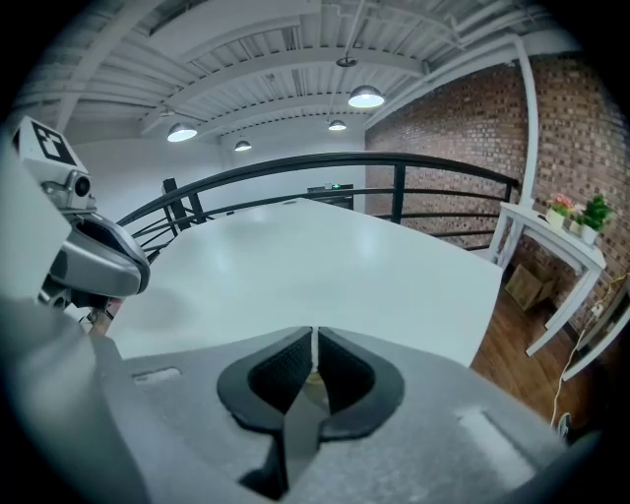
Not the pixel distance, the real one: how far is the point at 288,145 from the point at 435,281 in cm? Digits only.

588.4

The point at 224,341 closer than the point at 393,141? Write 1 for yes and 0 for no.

1

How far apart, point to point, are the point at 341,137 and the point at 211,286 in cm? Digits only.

596.1

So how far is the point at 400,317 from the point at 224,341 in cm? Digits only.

17.6

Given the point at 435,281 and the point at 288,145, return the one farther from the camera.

point at 288,145

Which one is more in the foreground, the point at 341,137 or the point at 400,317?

point at 400,317

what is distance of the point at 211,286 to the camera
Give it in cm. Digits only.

20.3

